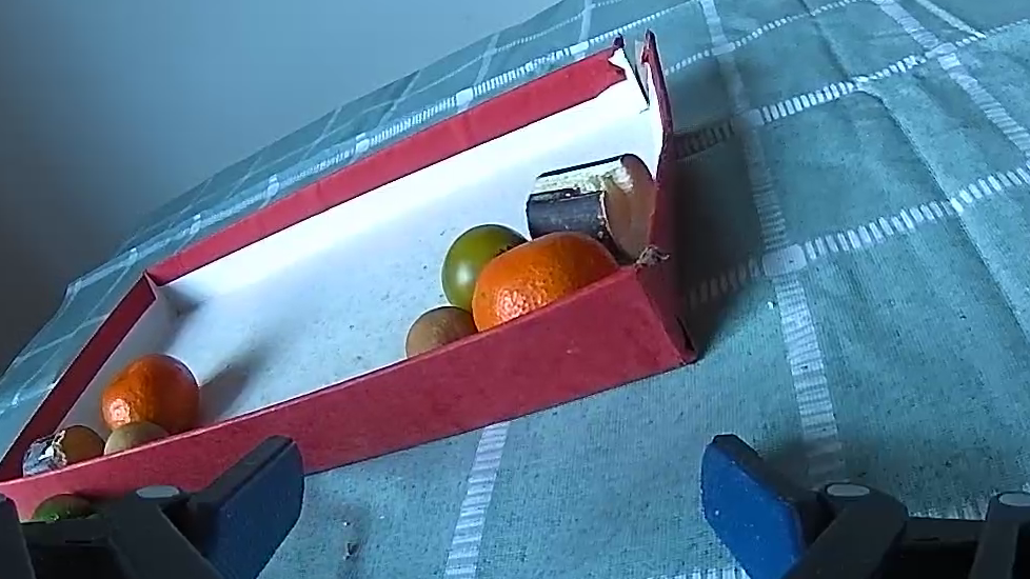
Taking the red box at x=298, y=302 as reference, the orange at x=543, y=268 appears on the right side in the photo.
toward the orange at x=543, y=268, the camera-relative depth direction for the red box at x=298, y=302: closer
